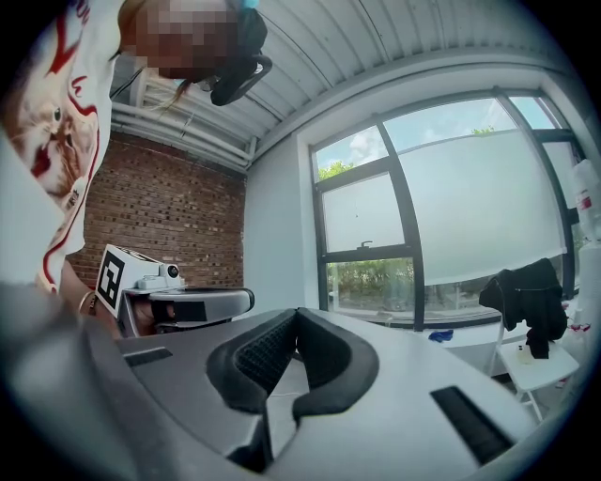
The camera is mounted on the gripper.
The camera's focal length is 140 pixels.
which is deeper point (x=328, y=192) or point (x=182, y=299)
[A] point (x=328, y=192)
[B] point (x=182, y=299)
Answer: [A]
How far is point (x=276, y=276) from where the picture was taken?
[A] 0.38 meters
[B] 1.53 meters
[C] 0.96 meters
[D] 0.60 meters
Answer: [B]
Is point (x=313, y=224) at less than 3 meters from the camera?
[A] Yes
[B] No
Answer: [A]
Is the distance from the camera to point (x=223, y=129) greater than the distance to point (x=373, y=282)?
[A] No
[B] Yes
Answer: [B]
Has point (x=198, y=312) got more than 0.05 meters of space between it and the camera?
[A] Yes
[B] No
Answer: [A]
What's the spatial distance between point (x=373, y=282) and point (x=223, y=129)?
[A] 21.14 meters
[B] 5.40 meters
[C] 2.73 meters
[D] 10.69 meters
Answer: [C]
